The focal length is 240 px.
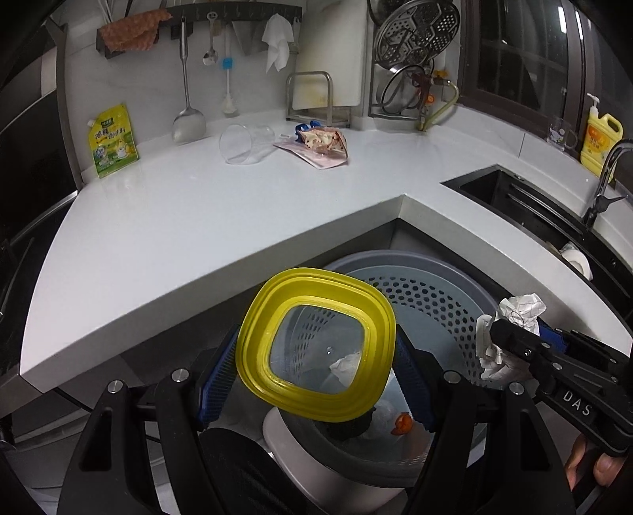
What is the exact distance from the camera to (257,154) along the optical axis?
0.39m

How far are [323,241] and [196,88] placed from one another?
62.0 centimetres

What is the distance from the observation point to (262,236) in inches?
8.29

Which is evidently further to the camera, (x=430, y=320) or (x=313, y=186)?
(x=430, y=320)

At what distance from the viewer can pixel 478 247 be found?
0.759ft

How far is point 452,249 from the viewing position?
0.868 feet

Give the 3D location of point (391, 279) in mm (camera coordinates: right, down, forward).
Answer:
(102, 19, 321)

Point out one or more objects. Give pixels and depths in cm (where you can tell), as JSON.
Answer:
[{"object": "grey perforated trash bin", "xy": [435, 293], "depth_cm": 30.7}, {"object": "cutting board rack", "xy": [316, 99], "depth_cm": 56.8}, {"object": "tipped clear cup", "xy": [245, 144]}, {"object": "yellow soap bottle", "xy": [599, 138]}, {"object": "yellow-green pouch", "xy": [112, 141]}, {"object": "wall rail", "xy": [190, 23]}]

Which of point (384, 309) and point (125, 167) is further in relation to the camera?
point (125, 167)

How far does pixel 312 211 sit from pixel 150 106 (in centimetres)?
60.1

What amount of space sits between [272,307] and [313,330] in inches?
7.70

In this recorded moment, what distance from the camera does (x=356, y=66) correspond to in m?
0.43

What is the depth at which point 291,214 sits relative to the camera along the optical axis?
0.24 metres

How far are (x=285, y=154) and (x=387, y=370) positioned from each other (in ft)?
1.30

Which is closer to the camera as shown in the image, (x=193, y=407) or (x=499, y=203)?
(x=193, y=407)

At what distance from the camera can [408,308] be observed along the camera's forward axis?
1.127ft

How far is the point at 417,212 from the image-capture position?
0.937ft

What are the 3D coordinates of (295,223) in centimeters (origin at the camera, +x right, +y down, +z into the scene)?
(-2.0, -3.9, 22.6)
